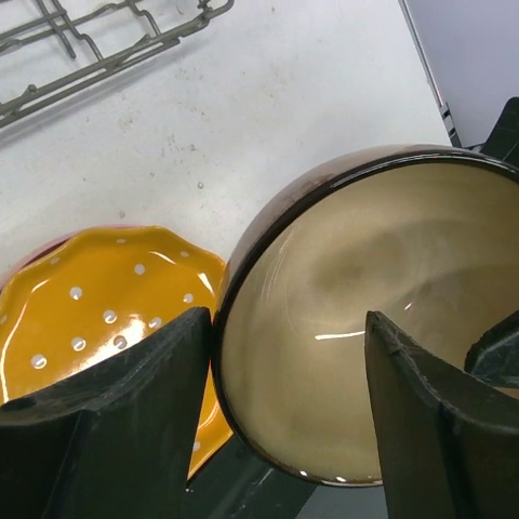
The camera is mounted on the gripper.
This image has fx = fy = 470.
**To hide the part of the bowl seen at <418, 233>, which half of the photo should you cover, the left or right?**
right

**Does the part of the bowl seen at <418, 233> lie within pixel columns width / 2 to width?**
yes

